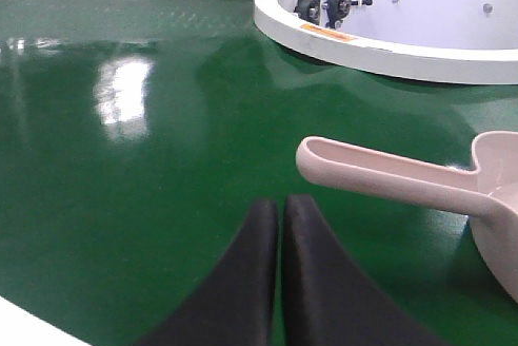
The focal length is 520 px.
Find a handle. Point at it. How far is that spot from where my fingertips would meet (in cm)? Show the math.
Where the fingertips would meet: pixel (281, 231), depth ~ 12.0 cm
Handle: pixel (331, 164), depth ~ 28.6 cm
Forward = object depth - fingertip depth = 28.6 - 12.0 = 16.6 cm
Right of the fingertips ~ 2.8 cm
Down from the fingertips ~ 0.5 cm
Straight-line distance = sqrt(forward**2 + right**2 + down**2) = sqrt(16.6**2 + 2.8**2 + 0.5**2) = 16.8 cm
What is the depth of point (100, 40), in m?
0.744
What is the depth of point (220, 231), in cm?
37.0
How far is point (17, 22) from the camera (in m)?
0.802
